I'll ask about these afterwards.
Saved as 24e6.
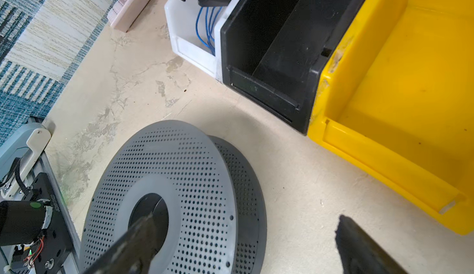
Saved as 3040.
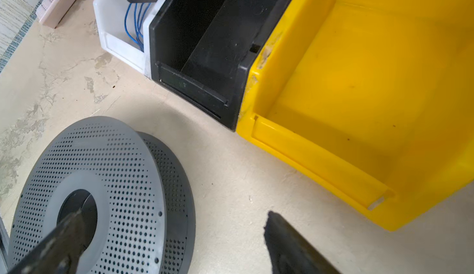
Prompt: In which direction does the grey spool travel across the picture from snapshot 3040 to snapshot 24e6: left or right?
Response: right

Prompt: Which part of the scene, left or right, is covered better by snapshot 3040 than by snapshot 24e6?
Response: right

